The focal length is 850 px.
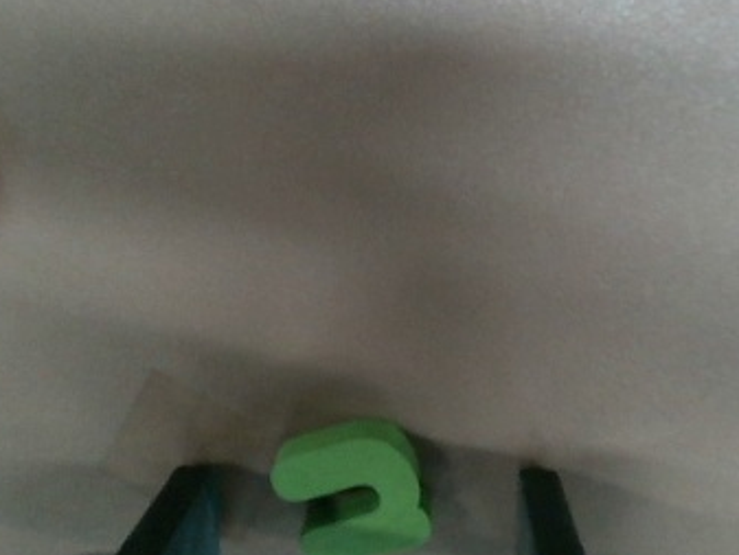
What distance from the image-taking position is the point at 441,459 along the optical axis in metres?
0.155

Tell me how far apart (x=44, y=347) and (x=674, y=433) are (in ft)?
0.368

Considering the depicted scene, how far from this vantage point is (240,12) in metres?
0.134

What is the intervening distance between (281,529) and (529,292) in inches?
2.51

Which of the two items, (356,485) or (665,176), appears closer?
(665,176)

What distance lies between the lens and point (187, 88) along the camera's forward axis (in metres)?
0.138

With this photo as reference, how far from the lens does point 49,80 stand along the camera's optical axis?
0.140m

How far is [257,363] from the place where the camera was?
0.499 ft

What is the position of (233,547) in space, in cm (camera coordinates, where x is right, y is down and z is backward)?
(-2.5, 5.0, -16.4)

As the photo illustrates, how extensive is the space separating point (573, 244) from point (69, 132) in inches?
3.38

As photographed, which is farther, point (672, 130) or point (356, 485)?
point (356, 485)

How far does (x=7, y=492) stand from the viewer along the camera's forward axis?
0.163m

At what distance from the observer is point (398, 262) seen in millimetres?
145

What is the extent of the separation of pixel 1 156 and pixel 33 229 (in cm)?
1.3

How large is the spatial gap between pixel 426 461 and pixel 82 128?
3.26 inches

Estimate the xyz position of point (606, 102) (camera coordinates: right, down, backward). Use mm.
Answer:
(39, -29, -134)

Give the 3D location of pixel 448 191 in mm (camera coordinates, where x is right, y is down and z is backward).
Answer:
(13, -14, -140)

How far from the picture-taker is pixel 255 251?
0.146 metres

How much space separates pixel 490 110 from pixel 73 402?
0.294ft

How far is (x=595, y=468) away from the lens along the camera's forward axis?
154 mm
